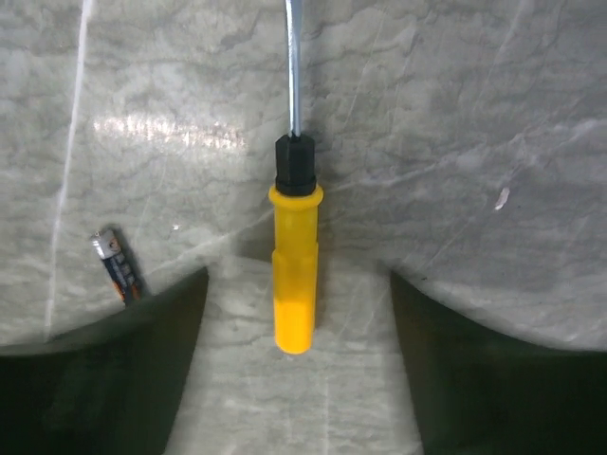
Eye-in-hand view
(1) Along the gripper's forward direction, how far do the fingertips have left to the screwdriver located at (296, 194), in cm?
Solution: 0.7 cm
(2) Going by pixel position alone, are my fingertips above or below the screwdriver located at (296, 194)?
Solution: below
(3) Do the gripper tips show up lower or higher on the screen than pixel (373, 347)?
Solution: higher
